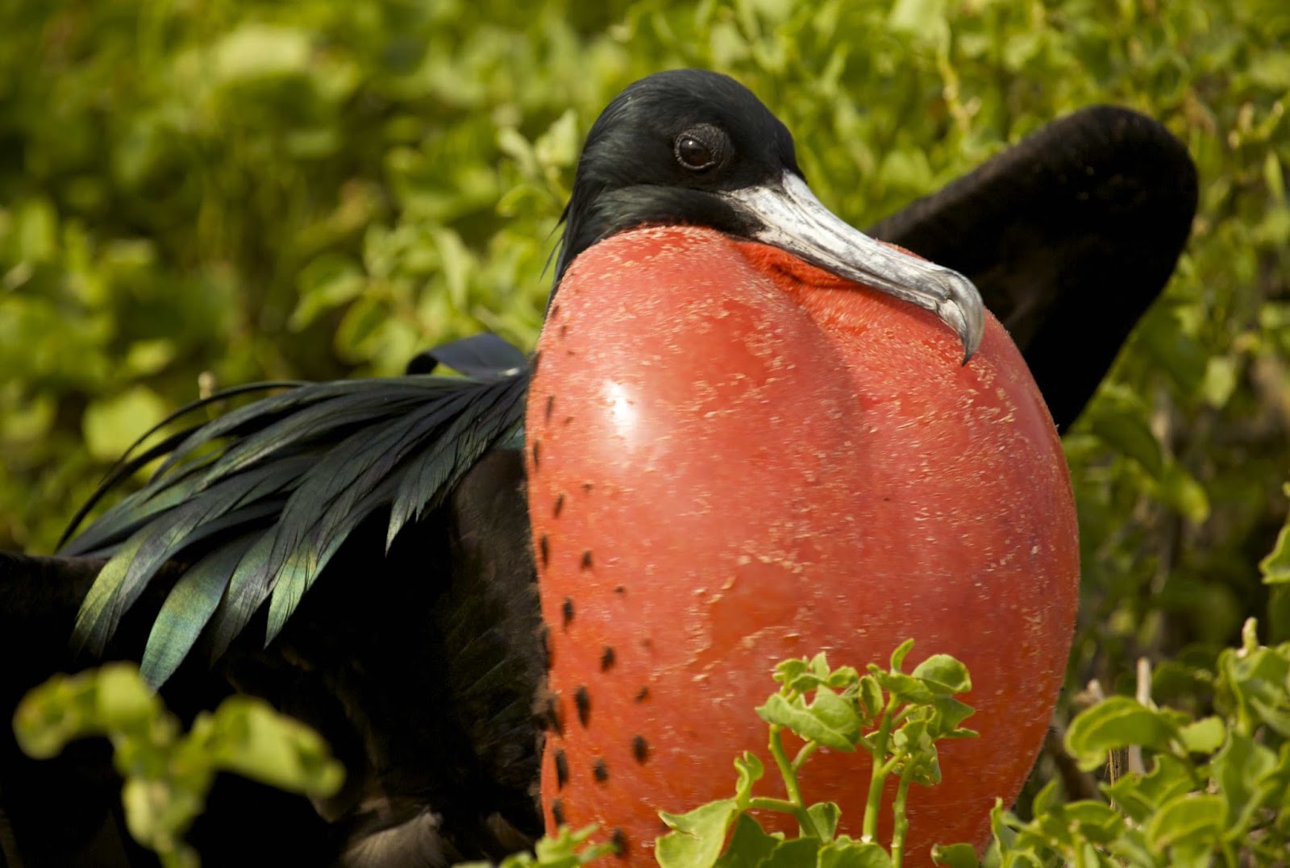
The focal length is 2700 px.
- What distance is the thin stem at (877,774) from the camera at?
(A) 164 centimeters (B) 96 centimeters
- B
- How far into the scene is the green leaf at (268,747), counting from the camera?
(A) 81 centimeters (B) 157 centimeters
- A
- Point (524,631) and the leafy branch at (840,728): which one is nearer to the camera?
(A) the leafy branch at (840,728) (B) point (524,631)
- A
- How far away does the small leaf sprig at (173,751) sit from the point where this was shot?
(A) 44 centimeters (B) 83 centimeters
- B
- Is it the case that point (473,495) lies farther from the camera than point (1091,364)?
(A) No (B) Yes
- A
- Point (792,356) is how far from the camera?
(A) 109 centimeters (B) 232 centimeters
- A
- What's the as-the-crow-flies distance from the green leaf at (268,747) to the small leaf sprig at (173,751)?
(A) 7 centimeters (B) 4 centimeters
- B
